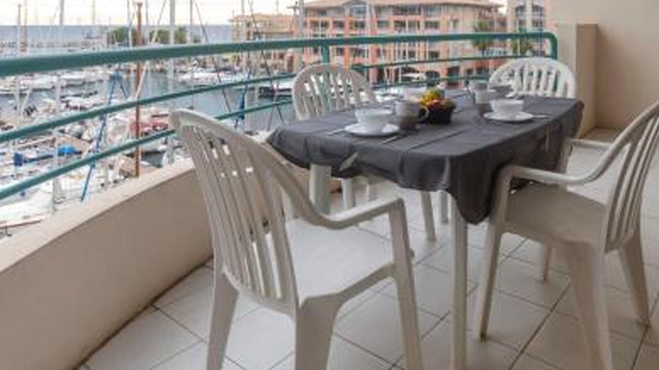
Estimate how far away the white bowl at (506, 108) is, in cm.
168.2
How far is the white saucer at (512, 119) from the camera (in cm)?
169.7
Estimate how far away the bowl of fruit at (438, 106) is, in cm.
168.0
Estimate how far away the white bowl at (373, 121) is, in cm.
150.2
